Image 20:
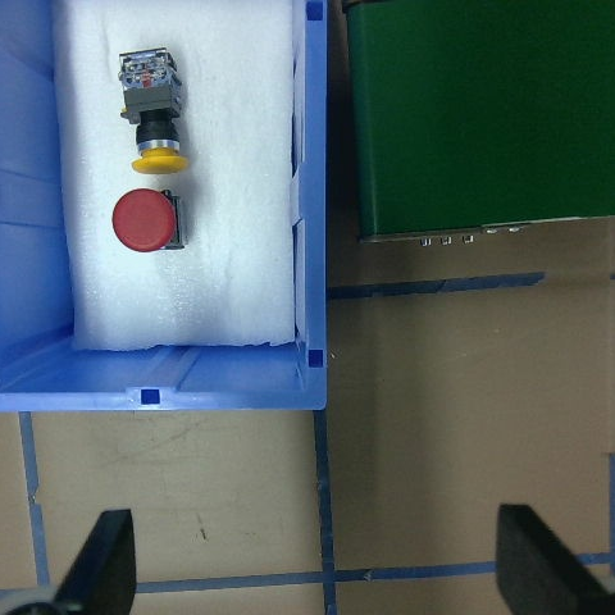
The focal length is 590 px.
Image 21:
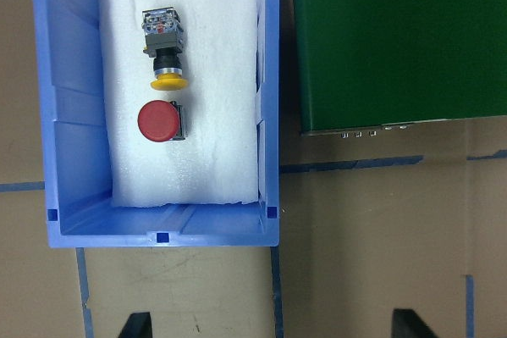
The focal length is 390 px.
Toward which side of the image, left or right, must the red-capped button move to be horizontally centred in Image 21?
right
